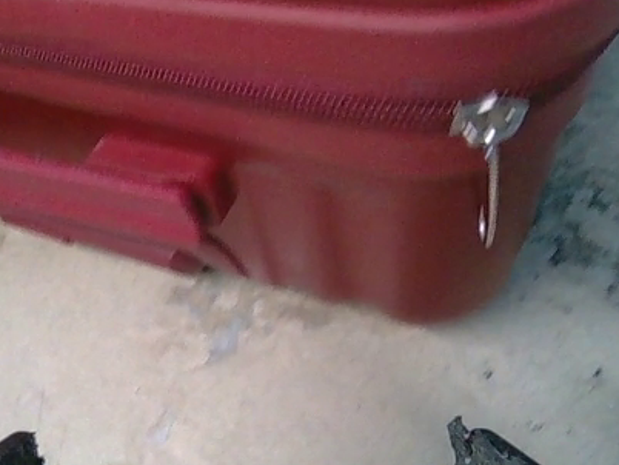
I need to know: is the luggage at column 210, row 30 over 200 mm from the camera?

no

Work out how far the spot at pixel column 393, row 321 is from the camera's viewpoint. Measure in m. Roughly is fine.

I'd say 0.24 m.

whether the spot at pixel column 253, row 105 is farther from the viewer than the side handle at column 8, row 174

no

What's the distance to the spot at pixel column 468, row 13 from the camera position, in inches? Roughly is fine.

Roughly 4 in.

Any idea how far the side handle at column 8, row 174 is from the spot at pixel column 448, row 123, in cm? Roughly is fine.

The distance is about 15 cm.

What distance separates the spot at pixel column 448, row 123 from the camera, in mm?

130 mm.

